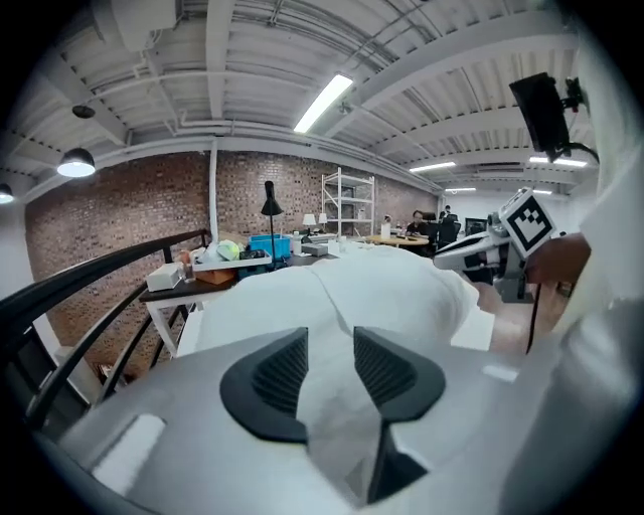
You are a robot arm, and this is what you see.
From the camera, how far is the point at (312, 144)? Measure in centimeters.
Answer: 283.4 centimeters
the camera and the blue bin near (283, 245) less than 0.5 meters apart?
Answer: No
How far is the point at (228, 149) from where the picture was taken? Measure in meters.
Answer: 2.124 meters
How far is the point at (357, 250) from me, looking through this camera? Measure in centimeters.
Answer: 128.8 centimeters
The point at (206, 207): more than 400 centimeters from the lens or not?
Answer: No
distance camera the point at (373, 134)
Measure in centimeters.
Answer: 278.7 centimeters
